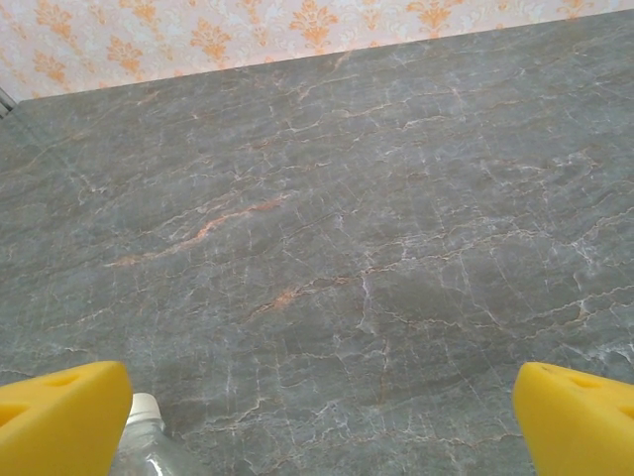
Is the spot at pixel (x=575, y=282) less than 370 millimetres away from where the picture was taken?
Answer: Yep
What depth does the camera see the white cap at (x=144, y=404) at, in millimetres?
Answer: Roughly 225 millimetres
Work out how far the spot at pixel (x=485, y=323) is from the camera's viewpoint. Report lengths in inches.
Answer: Roughly 9.6 inches
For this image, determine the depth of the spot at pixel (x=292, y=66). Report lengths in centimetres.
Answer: Roughly 48.8 centimetres
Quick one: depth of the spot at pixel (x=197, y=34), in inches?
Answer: Roughly 19.9 inches
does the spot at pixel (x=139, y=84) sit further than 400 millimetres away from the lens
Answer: Yep
